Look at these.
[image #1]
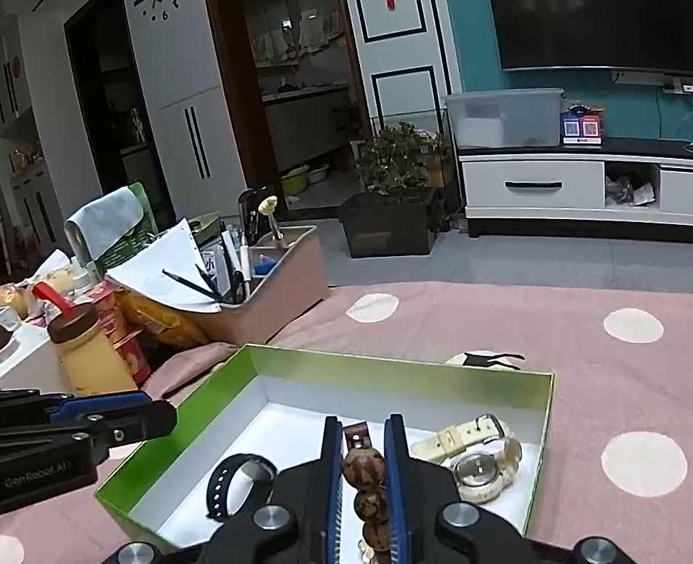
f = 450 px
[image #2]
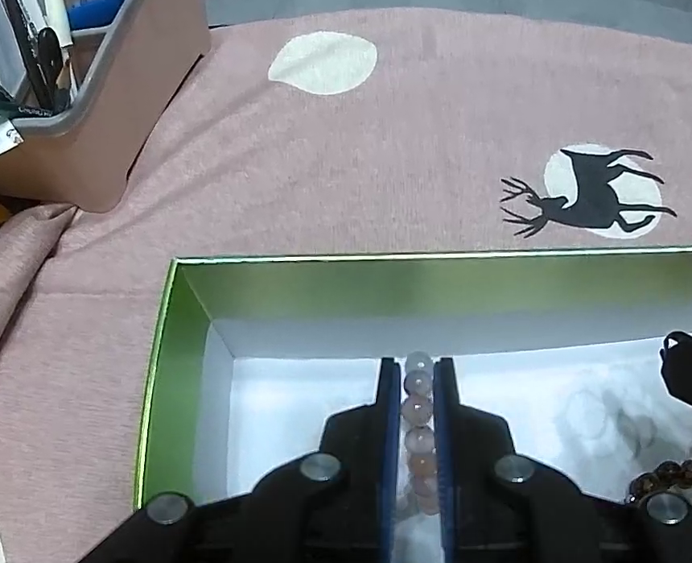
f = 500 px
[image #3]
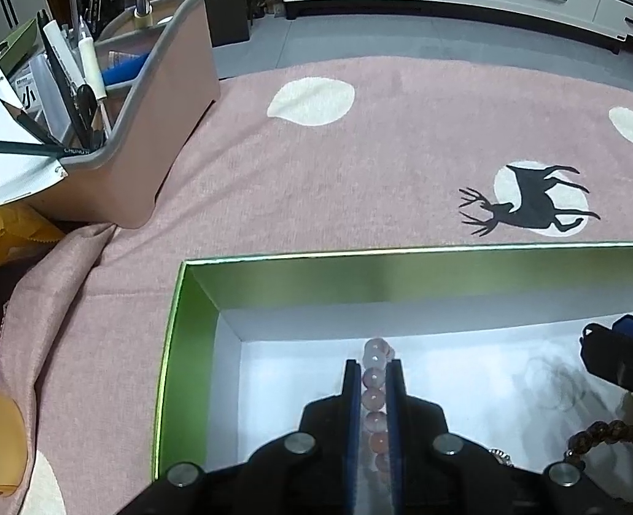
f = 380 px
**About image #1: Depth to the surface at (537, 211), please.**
Around 171.9 cm

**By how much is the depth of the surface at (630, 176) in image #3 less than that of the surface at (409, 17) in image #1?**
162.8 cm

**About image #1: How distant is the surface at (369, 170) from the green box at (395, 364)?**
Around 182.0 cm

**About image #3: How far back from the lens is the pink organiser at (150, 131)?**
Around 22.4 cm

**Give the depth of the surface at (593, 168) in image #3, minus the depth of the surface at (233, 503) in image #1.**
-9.0 cm

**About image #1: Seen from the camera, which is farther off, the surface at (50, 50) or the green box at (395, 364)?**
The surface at (50, 50)

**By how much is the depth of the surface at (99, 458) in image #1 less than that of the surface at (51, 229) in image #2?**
7.7 cm

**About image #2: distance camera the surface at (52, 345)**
Around 20.3 cm

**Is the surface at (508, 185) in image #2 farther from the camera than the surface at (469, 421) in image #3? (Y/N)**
Y

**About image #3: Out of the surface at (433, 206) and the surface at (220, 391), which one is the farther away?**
The surface at (433, 206)

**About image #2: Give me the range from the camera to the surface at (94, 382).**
Around 19.5 cm

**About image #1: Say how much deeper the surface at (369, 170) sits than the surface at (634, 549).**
Around 185.7 cm

